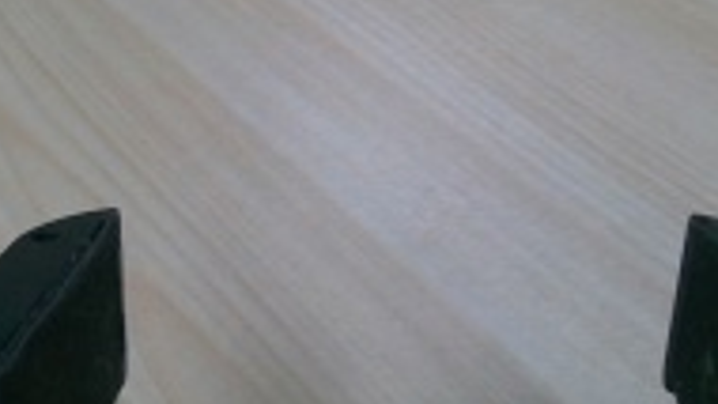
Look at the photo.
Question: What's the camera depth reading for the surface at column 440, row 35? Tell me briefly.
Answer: Somewhere near 17.5cm.

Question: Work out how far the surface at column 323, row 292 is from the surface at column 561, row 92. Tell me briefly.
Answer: 6.2cm or so.

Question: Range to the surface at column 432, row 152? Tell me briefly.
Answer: Roughly 15.9cm from the viewpoint.

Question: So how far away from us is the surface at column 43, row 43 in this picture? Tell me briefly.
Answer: Close to 19.2cm.

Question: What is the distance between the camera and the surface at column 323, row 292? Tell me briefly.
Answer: Roughly 14.5cm.

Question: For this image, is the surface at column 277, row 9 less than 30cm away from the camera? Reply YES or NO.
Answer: YES

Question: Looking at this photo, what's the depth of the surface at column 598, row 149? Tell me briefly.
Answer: 15.4cm or so.

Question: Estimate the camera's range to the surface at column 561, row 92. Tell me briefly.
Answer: Close to 16.3cm.

